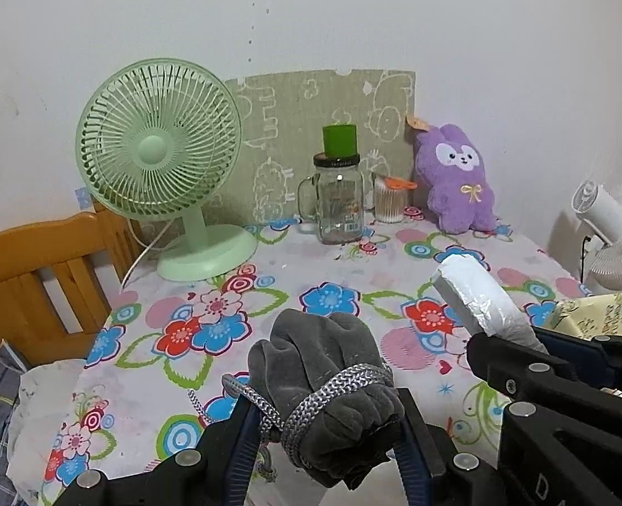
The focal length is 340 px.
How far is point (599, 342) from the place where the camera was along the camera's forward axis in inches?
3.58

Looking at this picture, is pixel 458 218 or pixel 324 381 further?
pixel 458 218

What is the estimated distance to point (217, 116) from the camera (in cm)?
37.8

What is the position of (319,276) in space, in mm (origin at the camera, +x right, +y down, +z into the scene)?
(11, 33, 471)

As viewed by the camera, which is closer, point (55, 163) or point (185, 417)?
point (185, 417)

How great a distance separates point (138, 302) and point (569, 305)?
519mm

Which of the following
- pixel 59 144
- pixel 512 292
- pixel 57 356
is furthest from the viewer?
pixel 57 356

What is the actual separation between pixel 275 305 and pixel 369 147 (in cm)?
37.6

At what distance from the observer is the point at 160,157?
36.4cm

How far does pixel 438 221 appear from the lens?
0.61 meters

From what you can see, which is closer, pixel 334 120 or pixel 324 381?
pixel 324 381

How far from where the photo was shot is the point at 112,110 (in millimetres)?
334

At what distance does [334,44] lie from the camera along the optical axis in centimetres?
53.5

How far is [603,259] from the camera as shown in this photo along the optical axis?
23.93 inches

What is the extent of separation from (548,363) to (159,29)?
672 millimetres

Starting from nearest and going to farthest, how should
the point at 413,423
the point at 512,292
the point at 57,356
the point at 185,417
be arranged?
the point at 413,423
the point at 185,417
the point at 512,292
the point at 57,356

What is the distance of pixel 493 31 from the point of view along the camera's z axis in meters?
0.53

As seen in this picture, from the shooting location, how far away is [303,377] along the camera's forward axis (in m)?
0.10

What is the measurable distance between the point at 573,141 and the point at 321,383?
93.9 centimetres

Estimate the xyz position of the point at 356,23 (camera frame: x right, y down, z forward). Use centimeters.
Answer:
(7.5, -42.1, 51.9)

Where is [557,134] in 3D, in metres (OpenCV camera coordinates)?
(0.591, -0.319, 0.650)

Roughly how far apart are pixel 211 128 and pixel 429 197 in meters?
0.39

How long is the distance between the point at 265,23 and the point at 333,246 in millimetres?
416
